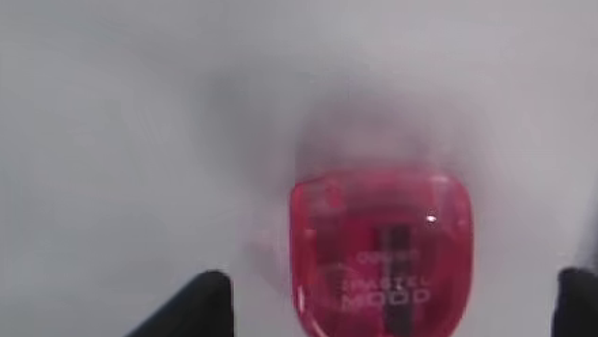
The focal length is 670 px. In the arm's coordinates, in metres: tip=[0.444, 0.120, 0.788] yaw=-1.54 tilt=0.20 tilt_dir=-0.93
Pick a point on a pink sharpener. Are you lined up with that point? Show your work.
Pink sharpener: at (382, 271)
Where the gripper would land: (384, 288)
Offset right in the image ≈ -0.001 m
Offset up in the image ≈ 0.004 m
Image right, in the arm's axes = (cos(yaw), sin(yaw)) = (cos(-1.54), sin(-1.54)) = (0.031, -1.000)
Image up, in the arm's axes = (-sin(yaw), cos(yaw)) = (1.000, 0.031)
Move = offset right · image right + offset up · image up = -0.001 · (0.031, -1.000) + 0.004 · (1.000, 0.031) = (0.004, 0.001) m
New position = tip + move = (0.444, 0.120) + (0.004, 0.001) = (0.448, 0.121) m
Distance to move = √(0.004² + 0.001²) = 0.004 m
Lined up (within 0.02 m)? 0.004 < 0.02, so yes
